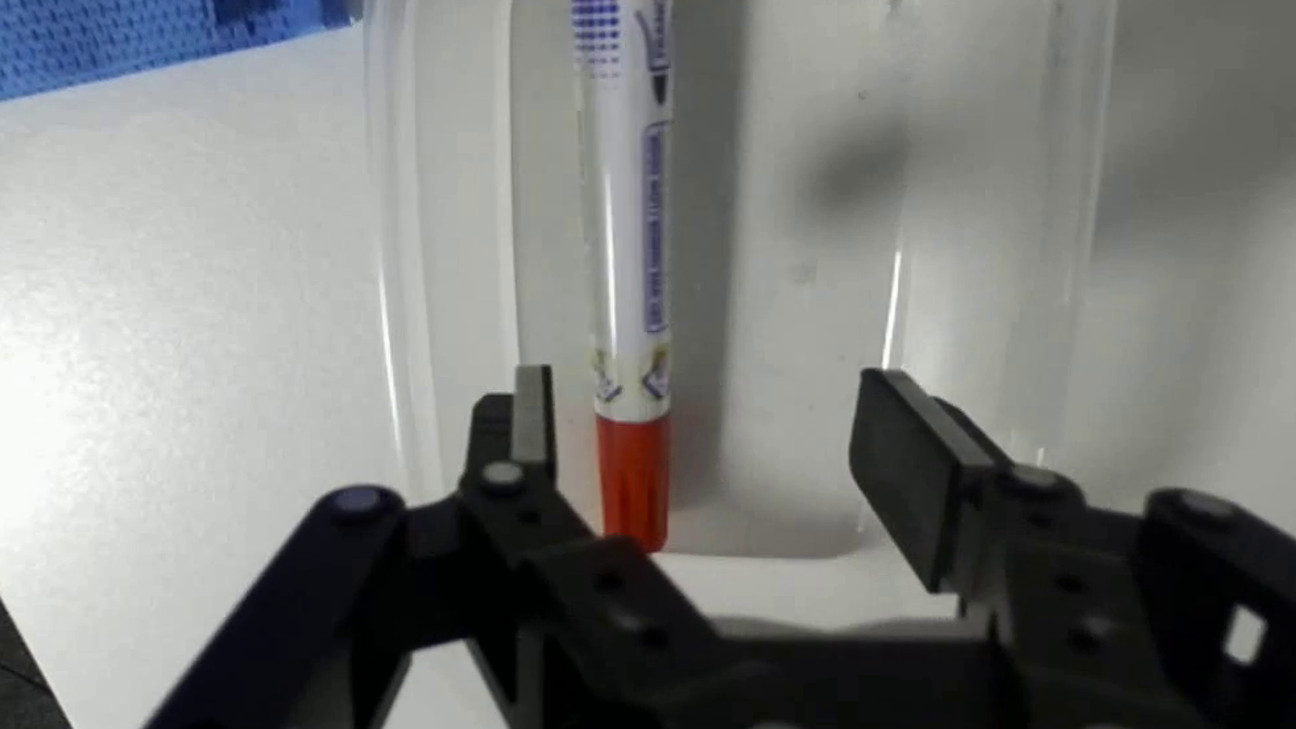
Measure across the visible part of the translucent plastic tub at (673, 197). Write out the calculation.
Real size: about 15.6 cm
Endpoints: (384, 197), (1094, 197)
Size in pixels = 1094 - 384 = 710 px
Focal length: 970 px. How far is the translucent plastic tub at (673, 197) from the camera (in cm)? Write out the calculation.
Depth = focal length * real size / size in pixels = 970 * 15.6 / 710 = 21.3 cm
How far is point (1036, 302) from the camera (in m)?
0.215
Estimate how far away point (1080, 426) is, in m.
0.224
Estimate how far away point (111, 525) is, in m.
0.265
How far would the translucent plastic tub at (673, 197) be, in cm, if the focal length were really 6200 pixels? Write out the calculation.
Depth = focal length * real size / size in pixels = 6200 * 15.6 / 710 = 136.2 cm
